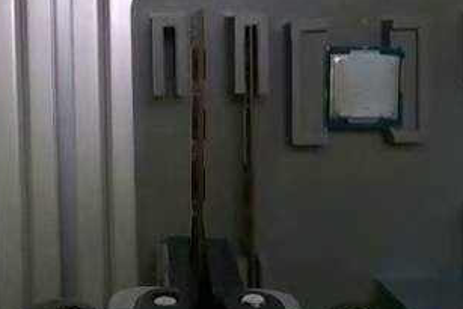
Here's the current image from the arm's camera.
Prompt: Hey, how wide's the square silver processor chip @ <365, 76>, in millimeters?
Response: 32 mm.

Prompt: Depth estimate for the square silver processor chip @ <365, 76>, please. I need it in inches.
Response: 10.6 in.

